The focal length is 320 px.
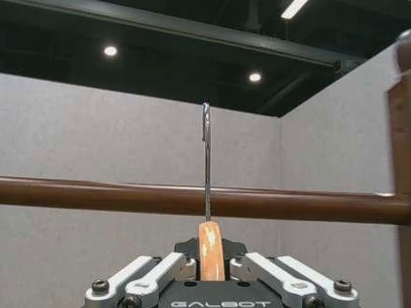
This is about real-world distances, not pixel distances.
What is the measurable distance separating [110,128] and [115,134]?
4.5cm

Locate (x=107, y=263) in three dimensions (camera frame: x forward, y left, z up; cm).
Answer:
(142.9, 44.0, -49.4)

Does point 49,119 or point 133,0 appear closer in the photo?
point 49,119

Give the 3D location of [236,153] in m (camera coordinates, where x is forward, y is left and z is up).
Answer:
(1.294, -0.127, 0.002)

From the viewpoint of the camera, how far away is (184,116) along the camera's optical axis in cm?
181.9

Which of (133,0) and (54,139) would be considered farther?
(133,0)

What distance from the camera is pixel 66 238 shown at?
1.340 m

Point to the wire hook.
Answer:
(206, 159)

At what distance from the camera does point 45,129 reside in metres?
1.558

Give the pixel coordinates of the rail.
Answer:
[150, 199]

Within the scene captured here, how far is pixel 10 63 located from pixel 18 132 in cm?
331.7

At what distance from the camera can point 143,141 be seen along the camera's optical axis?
1.704 meters

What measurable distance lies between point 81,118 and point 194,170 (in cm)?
65.2

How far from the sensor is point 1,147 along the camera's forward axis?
147.5 centimetres

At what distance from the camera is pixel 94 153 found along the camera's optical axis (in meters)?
1.609

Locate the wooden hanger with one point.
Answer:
[211, 252]

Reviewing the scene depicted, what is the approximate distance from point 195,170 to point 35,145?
818mm

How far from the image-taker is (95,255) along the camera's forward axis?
140.5cm

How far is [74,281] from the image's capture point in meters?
1.335
